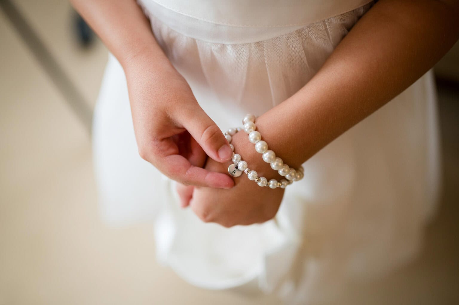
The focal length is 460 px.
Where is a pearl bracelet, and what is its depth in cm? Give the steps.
Location: (269, 152)
Edge pixels: (242, 119), (295, 181)
Span in the image = √((295 - 242)² + (181 - 119)²) = 82 px
Real span ≈ 5.4 cm
Depth = focal length × real span / span in the image = 460 × 5.4 / 82 = 30.3 cm
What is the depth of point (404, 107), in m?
0.41
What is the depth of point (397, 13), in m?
0.31
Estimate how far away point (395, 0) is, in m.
0.31
